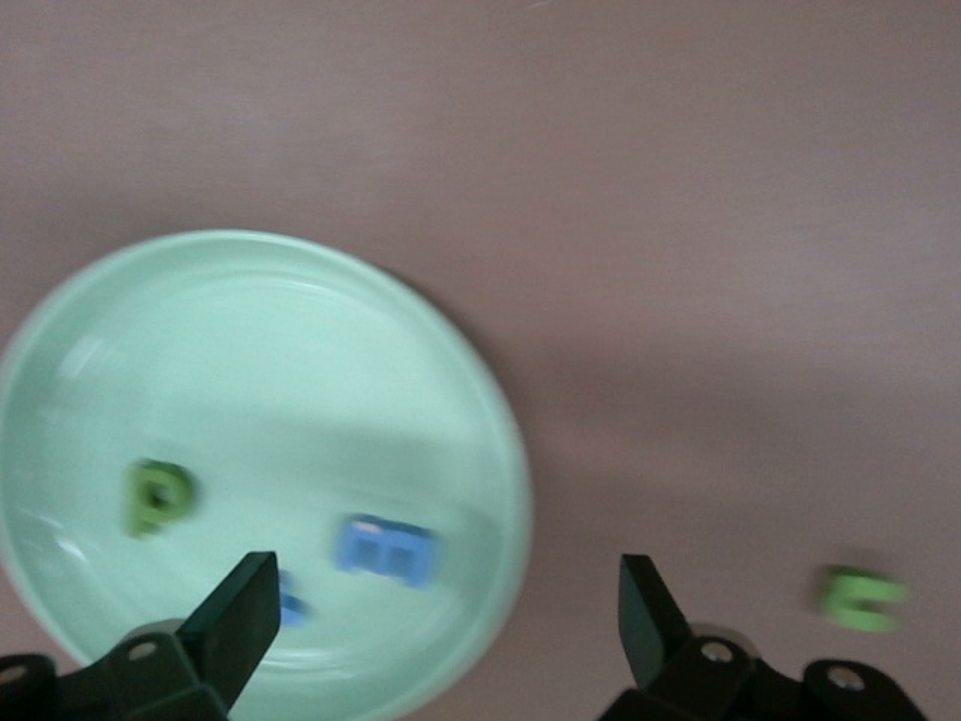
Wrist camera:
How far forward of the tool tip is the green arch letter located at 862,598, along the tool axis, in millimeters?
77

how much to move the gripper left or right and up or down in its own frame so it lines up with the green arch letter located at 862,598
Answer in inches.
right: 6.7 / down: 1.7

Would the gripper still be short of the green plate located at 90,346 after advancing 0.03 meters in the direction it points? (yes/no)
yes

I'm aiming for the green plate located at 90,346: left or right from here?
left

